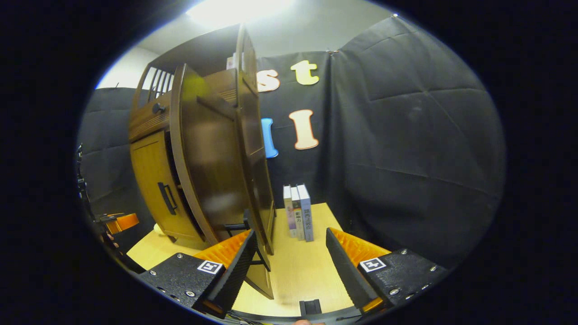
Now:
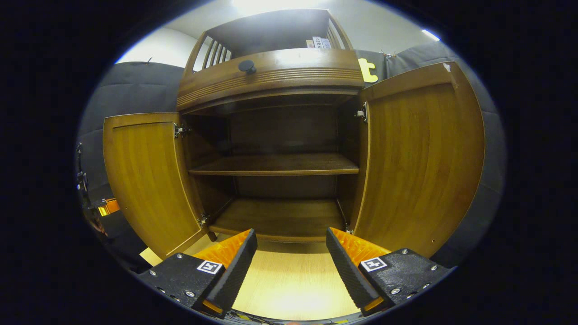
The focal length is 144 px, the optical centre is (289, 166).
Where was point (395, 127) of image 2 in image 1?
[226, 143]
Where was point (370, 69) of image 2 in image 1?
[311, 71]
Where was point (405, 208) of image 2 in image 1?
[235, 216]
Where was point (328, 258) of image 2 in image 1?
hidden
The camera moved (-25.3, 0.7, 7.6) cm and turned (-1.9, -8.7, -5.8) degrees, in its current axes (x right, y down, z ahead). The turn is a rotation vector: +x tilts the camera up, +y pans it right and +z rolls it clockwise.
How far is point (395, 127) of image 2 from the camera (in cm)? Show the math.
In image 1: (226, 143)
Lens distortion: too large to triangulate
Depth ≈ 18.9 cm
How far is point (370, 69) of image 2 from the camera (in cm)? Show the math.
In image 1: (311, 71)
Lens distortion: too large to triangulate
Depth ≈ 77.0 cm
